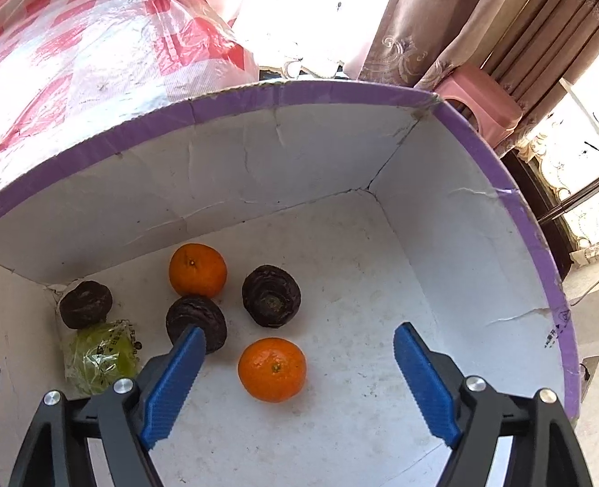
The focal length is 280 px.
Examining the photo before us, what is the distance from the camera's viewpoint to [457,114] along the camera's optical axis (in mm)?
139

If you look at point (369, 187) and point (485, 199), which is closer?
point (485, 199)

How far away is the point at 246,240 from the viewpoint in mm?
207

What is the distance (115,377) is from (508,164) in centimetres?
172.7

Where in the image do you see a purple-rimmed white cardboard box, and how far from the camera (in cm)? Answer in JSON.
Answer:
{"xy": [314, 91], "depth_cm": 12.6}

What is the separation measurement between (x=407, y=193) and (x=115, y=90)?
0.209 metres

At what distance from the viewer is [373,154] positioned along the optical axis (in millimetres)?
194

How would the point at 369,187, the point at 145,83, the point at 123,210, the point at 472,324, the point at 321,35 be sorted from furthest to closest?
1. the point at 321,35
2. the point at 369,187
3. the point at 472,324
4. the point at 123,210
5. the point at 145,83

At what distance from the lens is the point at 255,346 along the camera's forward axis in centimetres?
15.8

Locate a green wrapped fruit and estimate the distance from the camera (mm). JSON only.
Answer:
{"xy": [102, 357], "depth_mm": 125}

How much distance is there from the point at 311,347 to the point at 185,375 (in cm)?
11.5

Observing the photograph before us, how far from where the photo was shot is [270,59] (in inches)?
33.84

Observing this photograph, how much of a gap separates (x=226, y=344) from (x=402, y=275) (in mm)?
147

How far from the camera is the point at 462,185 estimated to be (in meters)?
0.159

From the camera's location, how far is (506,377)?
14.9cm

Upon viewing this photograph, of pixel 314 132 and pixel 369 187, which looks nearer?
pixel 314 132

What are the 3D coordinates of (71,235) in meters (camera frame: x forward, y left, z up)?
(0.125, 0.134, 0.006)

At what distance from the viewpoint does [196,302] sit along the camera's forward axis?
0.154 m

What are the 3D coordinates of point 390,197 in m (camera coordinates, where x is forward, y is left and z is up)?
(0.224, -0.076, 0.039)
